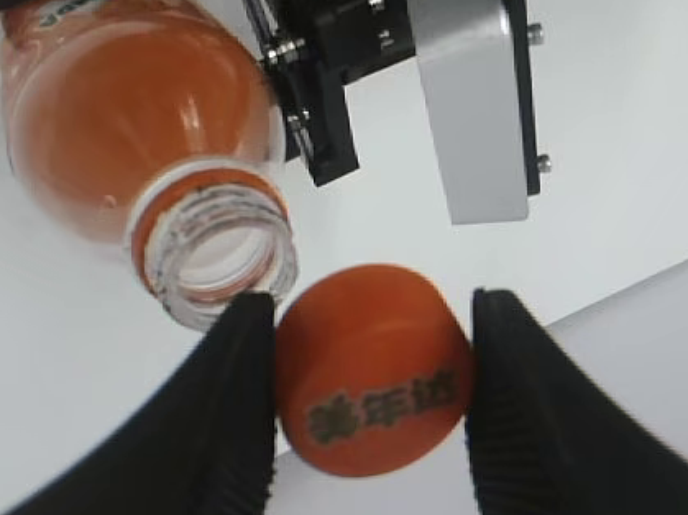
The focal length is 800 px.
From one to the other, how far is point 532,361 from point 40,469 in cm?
44.8

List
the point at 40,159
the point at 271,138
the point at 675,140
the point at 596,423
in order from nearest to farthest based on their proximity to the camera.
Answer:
1. the point at 596,423
2. the point at 40,159
3. the point at 271,138
4. the point at 675,140

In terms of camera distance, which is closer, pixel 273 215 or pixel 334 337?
pixel 334 337

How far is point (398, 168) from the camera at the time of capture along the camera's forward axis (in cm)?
48.8

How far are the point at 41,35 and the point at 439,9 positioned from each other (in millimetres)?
105

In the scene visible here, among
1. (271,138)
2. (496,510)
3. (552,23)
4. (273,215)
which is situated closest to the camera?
(496,510)

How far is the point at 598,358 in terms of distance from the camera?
24.31 inches

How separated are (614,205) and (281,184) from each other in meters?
0.297

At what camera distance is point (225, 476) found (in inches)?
3.38

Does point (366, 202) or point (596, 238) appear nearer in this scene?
point (366, 202)

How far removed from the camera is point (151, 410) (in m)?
0.089

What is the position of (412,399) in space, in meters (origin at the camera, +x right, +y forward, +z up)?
(0.009, 0.112, -0.019)

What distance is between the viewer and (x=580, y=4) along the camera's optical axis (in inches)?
19.01

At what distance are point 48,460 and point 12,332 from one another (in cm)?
9.7

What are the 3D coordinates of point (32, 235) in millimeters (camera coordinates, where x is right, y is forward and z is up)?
(-150, 398, 11)

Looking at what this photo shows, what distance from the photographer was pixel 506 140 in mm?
208

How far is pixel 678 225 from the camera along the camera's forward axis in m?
0.679

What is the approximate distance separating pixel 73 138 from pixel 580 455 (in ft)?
0.465

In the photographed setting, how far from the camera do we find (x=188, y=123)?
0.184 meters

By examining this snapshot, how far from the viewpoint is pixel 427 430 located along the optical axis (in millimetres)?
114

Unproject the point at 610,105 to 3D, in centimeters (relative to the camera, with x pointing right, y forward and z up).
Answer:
(18.6, 55.1, 10.6)

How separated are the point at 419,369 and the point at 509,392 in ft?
0.063
